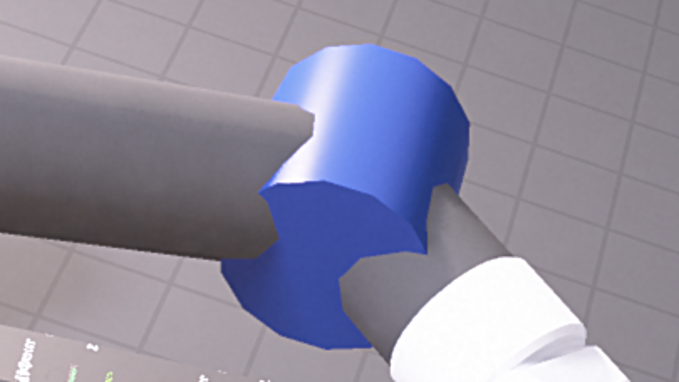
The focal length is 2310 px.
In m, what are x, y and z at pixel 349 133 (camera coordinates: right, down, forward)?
(0.004, -0.023, 0.915)

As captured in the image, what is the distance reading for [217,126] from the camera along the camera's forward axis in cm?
89.8

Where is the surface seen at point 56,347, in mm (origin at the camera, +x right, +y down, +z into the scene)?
(-141, 78, 1162)

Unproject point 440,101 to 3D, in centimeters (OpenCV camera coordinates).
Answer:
(4.2, -3.7, 95.6)

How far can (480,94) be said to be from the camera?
1.48m

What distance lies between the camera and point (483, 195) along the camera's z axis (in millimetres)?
1401

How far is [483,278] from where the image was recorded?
0.90 metres

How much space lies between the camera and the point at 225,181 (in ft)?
2.94

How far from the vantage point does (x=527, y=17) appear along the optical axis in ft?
5.10

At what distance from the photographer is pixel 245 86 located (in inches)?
56.19

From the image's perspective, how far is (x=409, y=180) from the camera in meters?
0.91

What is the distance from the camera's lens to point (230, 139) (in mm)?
899
